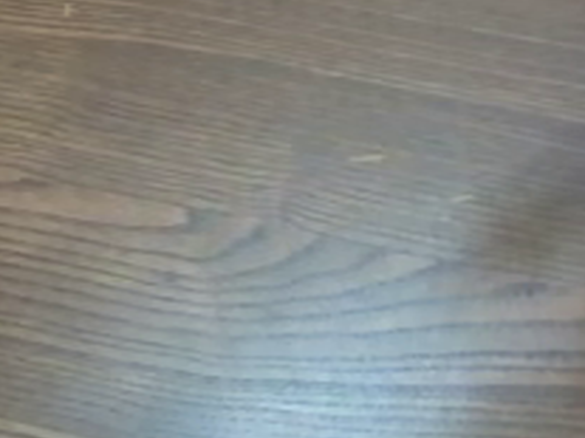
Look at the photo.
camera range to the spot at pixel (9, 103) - 0.470 m
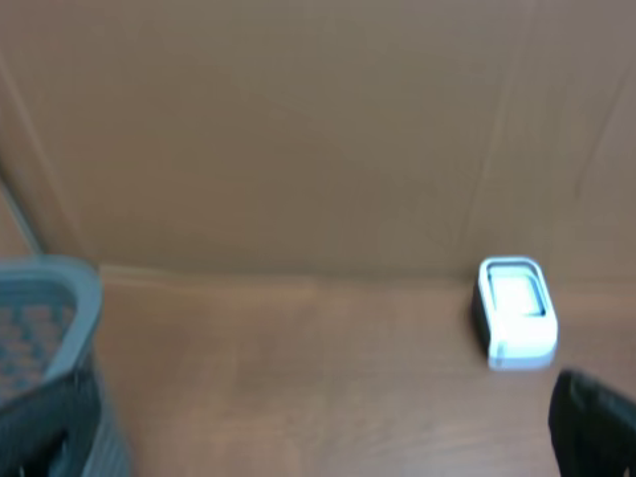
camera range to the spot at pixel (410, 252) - 0.696 m
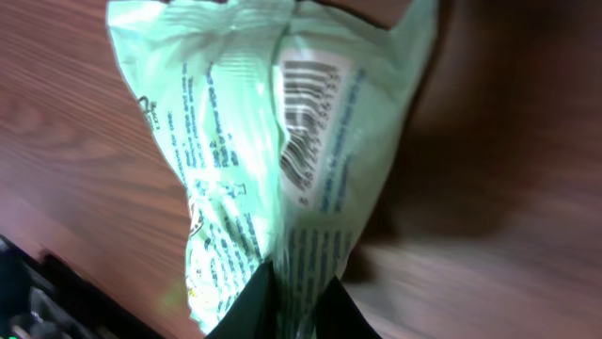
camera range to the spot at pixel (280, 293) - 0.079 m
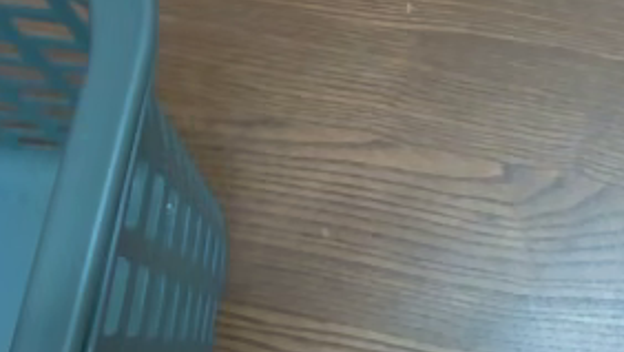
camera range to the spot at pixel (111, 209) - 0.186 m
